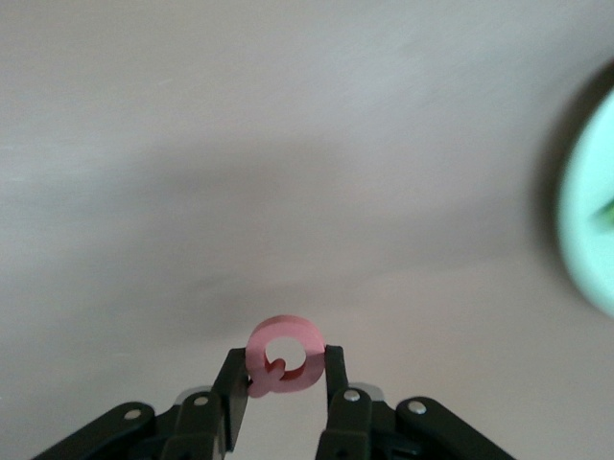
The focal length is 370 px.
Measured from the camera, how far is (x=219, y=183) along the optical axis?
0.24 metres

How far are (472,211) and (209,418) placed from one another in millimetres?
214

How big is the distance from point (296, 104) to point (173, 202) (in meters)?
0.10

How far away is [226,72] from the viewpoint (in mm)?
227

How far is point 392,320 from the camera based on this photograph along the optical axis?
275 mm

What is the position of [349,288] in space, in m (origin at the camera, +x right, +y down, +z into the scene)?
(0.029, 0.041, 0.267)

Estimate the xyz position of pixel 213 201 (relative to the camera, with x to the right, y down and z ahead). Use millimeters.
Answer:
(-64, -20, 249)

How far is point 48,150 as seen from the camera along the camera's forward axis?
0.24 meters

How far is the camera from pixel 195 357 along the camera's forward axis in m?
0.28

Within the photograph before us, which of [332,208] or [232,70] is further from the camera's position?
[332,208]

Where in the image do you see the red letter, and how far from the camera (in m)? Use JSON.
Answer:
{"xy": [285, 327], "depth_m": 0.145}

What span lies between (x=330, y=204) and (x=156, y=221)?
11.8 cm

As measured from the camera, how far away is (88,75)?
226mm

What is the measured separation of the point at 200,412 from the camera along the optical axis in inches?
4.30

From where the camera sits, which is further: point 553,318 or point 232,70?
point 553,318

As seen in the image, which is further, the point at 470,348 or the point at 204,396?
the point at 470,348

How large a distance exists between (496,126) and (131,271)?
26.5cm

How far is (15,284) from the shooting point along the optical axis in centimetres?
26.3
